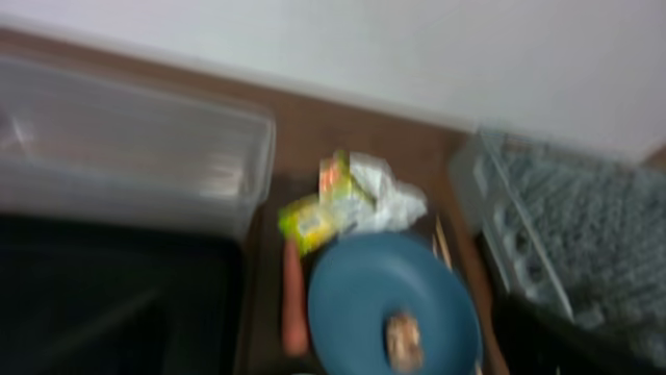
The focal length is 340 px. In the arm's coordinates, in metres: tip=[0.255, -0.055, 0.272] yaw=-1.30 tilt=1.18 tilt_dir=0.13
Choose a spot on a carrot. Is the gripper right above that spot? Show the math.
Carrot: at (295, 323)
Where the gripper would land: below the image
Error right in the image ≈ 0.047 m
Error up in the image ≈ 0.080 m
Image right, in the arm's axes = (cos(yaw), sin(yaw)) = (cos(-1.30), sin(-1.30)) = (0.267, -0.964)
Image up, in the arm's axes = (-sin(yaw), cos(yaw)) = (0.964, 0.267)
Move = error right × image right + error up × image up = 0.047 × (0.267, -0.964) + 0.080 × (0.964, 0.267) = (0.090, -0.024) m
Goal = tip + move = (0.255, -0.055) + (0.090, -0.024) = (0.345, -0.079) m
Distance to move = √(0.090² + (-0.024)²) = 0.093 m
Lined up (within 0.02 m)? 0.093 ≥ 0.02, so no
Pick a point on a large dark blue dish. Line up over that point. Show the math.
Large dark blue dish: at (380, 276)
Where the gripper would land: below the image
Error right in the image ≈ 0.157 m
Error up in the image ≈ 0.157 m
Image right, in the arm's axes = (cos(yaw), sin(yaw)) = (cos(-1.30), sin(-1.30)) = (0.267, -0.964)
Image up, in the arm's axes = (-sin(yaw), cos(yaw)) = (0.964, 0.267)
Move = error right × image right + error up × image up = 0.157 × (0.267, -0.964) + 0.157 × (0.964, 0.267) = (0.193, -0.109) m
Goal = tip + move = (0.255, -0.055) + (0.193, -0.109) = (0.448, -0.164) m
Distance to move = √(0.193² + (-0.109)²) = 0.222 m
Lined up to begin with (within 0.02 m)? 0.222 ≥ 0.02, so no
